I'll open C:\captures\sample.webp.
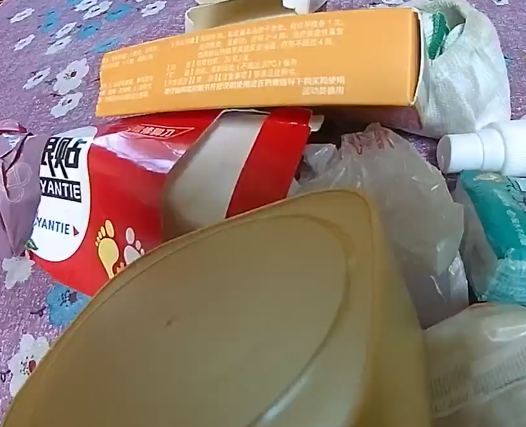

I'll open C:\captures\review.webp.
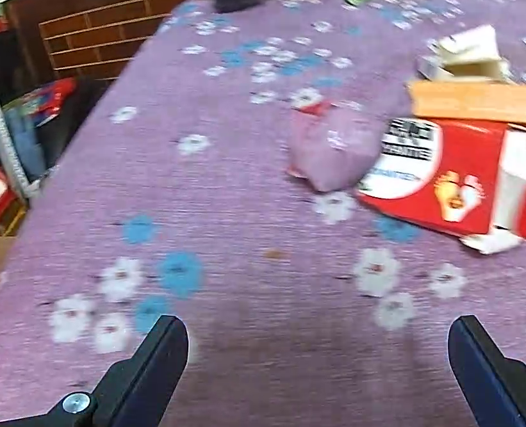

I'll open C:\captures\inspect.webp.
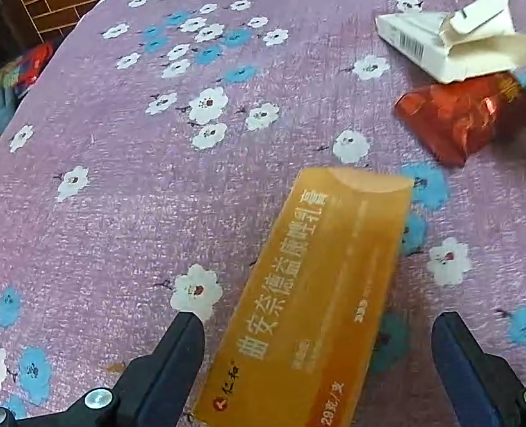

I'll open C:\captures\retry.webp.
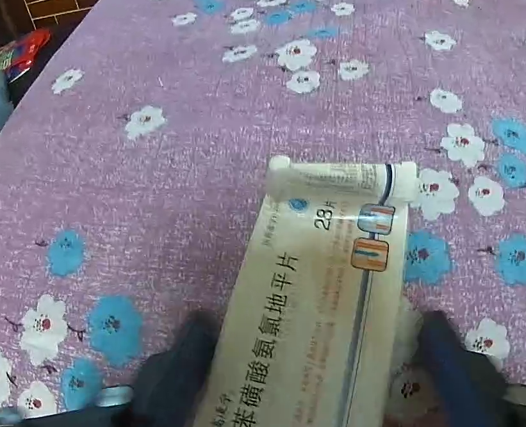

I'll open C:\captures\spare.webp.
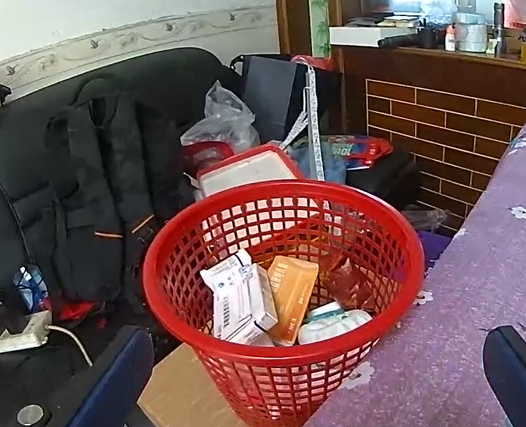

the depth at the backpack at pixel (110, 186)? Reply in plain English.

The backpack at pixel (110, 186) is at a depth of 79.3 centimetres.

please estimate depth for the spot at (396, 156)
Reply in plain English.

Relative to the camera, the spot at (396, 156) sits at a depth of 106.2 centimetres.

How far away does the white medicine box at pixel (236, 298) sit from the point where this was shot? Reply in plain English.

The distance between the lens and the white medicine box at pixel (236, 298) is 33.3 centimetres.

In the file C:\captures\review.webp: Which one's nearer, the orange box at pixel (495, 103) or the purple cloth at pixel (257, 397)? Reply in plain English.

Of the orange box at pixel (495, 103) and the purple cloth at pixel (257, 397), nearest the camera position is the purple cloth.

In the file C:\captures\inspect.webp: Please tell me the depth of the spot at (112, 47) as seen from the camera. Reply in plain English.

Along the camera's viewing axis, the spot at (112, 47) is 30.6 centimetres out.

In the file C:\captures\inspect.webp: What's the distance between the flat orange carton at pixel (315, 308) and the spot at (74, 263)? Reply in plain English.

The distance of the flat orange carton at pixel (315, 308) from the spot at (74, 263) is about 12.9 centimetres.

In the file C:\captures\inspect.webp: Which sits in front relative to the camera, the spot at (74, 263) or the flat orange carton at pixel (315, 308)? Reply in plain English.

Between the spot at (74, 263) and the flat orange carton at pixel (315, 308), the one that comes first in depth is the flat orange carton at pixel (315, 308).

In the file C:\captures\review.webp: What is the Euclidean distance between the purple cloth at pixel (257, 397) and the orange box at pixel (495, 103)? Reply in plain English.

Going straight from the purple cloth at pixel (257, 397) to the orange box at pixel (495, 103) covers 18.7 centimetres.

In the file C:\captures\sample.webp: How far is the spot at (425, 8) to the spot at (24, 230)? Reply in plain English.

Taking depth into account, the spot at (425, 8) and the spot at (24, 230) are 17.5 centimetres apart.

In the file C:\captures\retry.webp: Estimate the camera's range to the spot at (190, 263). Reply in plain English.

The photo places the spot at (190, 263) at a depth of 14.5 centimetres.

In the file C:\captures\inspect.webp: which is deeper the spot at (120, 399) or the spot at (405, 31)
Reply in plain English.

Between the spot at (120, 399) and the spot at (405, 31), the one lying at greater depth is the spot at (405, 31).

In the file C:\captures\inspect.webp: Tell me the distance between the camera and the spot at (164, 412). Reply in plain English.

The depth at the spot at (164, 412) is 8.4 centimetres.

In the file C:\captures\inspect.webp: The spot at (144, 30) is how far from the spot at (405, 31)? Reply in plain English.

As the crow flies, the spot at (405, 31) to the spot at (144, 30) is 23.1 centimetres.

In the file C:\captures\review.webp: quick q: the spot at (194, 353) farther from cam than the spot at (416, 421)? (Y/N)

Y.

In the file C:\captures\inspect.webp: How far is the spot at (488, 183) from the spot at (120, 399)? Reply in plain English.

Straight-line distance, the spot at (488, 183) to the spot at (120, 399): 17.0 centimetres.

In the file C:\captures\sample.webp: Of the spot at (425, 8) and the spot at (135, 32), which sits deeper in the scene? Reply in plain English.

Looking at the spot at (425, 8) and the spot at (135, 32), the one further back is the spot at (135, 32).

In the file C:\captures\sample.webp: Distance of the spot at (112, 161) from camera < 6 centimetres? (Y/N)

N.

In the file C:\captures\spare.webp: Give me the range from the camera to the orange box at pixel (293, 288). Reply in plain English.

Looking through the camera, the orange box at pixel (293, 288) is about 36.0 centimetres away.

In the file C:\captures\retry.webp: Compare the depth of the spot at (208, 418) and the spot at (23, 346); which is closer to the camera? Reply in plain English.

Checking the spot at (208, 418) against the spot at (23, 346), the one with less depth is the spot at (208, 418).

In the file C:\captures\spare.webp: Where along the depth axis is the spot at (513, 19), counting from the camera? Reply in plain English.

The camera's distance to the spot at (513, 19) comes out to 86.9 centimetres.

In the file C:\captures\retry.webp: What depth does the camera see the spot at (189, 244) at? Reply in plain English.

Relative to the camera, the spot at (189, 244) sits at a depth of 15.0 centimetres.

